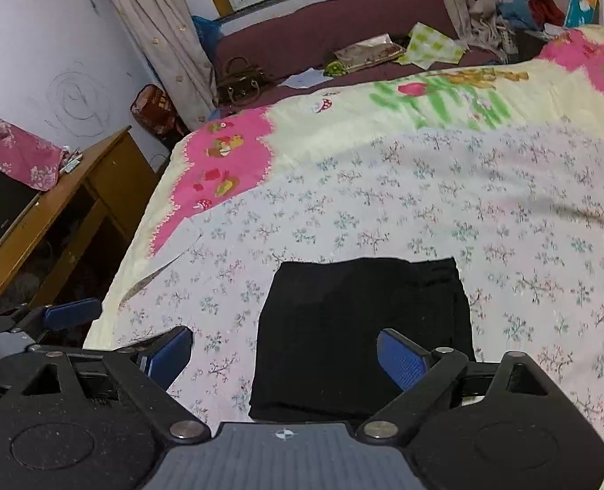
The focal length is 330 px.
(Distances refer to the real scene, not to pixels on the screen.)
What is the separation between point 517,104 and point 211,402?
946 mm

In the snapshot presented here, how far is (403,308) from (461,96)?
65.1 cm

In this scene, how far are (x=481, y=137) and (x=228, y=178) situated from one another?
2.081ft

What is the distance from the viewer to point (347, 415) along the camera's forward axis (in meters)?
0.326

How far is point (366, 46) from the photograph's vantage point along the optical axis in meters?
1.651

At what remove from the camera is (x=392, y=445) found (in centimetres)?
5.2

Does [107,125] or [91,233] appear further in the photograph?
[107,125]

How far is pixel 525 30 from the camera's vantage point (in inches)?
45.35

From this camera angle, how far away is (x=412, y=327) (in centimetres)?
35.9

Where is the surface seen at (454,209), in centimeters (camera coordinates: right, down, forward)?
(27.1, -6.4, 54.0)

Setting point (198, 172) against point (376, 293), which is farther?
point (198, 172)

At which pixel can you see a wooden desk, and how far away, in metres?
(75,215), 1.001 metres

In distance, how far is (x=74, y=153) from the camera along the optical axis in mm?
1205

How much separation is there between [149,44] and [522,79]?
6.675ft

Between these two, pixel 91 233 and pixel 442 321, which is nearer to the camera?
pixel 442 321

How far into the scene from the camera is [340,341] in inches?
15.22

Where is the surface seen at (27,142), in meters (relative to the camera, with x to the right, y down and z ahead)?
(-1.180, -0.458, 1.006)

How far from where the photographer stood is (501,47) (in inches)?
57.24
